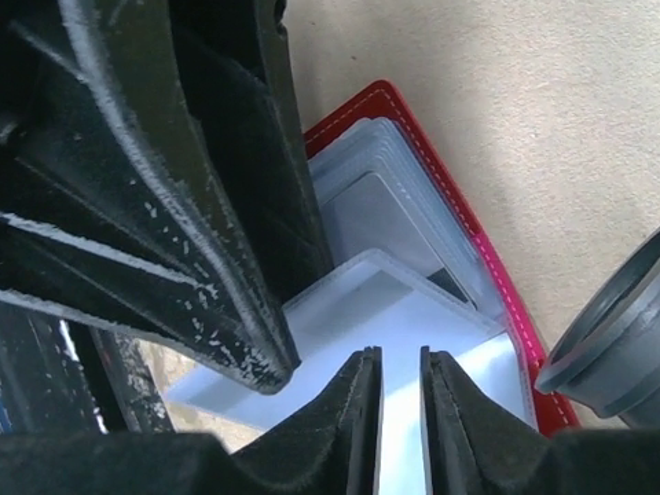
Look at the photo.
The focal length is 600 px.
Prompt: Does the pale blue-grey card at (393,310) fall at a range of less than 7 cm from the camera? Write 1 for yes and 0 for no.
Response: 0

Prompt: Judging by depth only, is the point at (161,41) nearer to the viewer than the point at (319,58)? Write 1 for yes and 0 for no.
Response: 1

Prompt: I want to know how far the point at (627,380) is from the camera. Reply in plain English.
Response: The point at (627,380) lies at roughly 11 cm from the camera.

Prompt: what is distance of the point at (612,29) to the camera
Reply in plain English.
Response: Looking through the camera, the point at (612,29) is about 16 cm away.

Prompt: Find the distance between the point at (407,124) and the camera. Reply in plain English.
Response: The point at (407,124) lies at roughly 19 cm from the camera.

